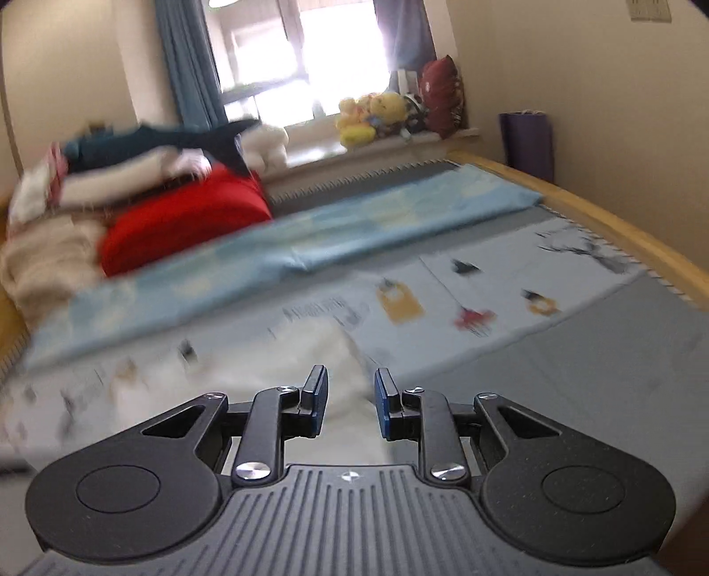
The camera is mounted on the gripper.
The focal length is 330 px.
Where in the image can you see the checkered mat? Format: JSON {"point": null}
Find the distance between the shirt seen at (x=319, y=355) and the camera. [cm] Format: JSON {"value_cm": 53.1}
Where in the image do you see a wooden bed rail, and how far from the camera (in cm)? Format: JSON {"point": [620, 222], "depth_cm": 58.8}
Range to the surface at (x=588, y=384) (cm)? Format: JSON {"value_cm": 35.9}
The surface at (x=503, y=329) — depth (cm)? Format: JSON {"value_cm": 49.4}
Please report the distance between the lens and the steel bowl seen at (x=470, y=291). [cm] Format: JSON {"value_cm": null}
